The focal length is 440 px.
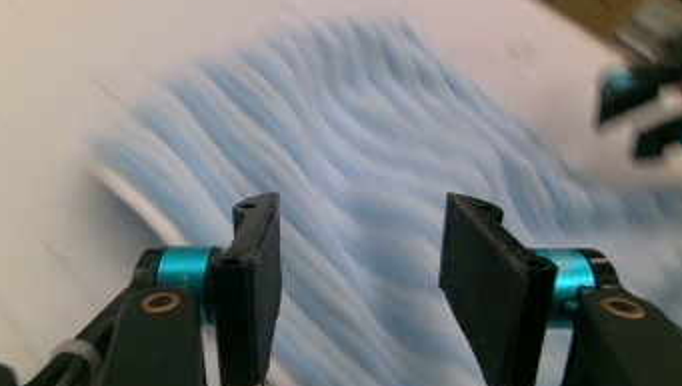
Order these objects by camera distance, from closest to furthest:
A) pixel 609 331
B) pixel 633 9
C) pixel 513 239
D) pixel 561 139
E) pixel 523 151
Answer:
pixel 609 331, pixel 513 239, pixel 523 151, pixel 561 139, pixel 633 9

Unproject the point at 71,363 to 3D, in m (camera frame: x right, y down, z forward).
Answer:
(-0.038, 0.024, 0.059)

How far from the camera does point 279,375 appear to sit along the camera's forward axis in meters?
0.134

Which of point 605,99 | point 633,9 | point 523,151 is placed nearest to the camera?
point 605,99

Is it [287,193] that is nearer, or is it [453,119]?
[287,193]

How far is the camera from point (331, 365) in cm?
14.3

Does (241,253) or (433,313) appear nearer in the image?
(241,253)

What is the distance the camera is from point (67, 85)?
7.14 inches

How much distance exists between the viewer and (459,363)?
161mm

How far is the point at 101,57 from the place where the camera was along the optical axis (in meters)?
0.200

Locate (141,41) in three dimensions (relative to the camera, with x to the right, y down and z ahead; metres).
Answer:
(-0.102, -0.077, 0.218)

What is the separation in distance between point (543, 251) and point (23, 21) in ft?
0.778

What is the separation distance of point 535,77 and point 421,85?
13.5 centimetres

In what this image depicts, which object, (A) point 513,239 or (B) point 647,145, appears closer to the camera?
(A) point 513,239

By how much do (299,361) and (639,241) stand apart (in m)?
0.226

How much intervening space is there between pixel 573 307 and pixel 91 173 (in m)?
0.159

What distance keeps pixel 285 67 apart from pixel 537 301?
20.8 centimetres

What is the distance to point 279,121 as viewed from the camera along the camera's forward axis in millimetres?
215

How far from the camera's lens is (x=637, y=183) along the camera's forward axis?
31.0 centimetres

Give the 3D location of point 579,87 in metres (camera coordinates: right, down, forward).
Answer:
(0.208, -0.093, 0.393)

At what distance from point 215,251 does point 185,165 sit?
10.7 centimetres

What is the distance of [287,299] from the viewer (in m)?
0.153

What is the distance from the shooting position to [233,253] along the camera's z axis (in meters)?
0.075
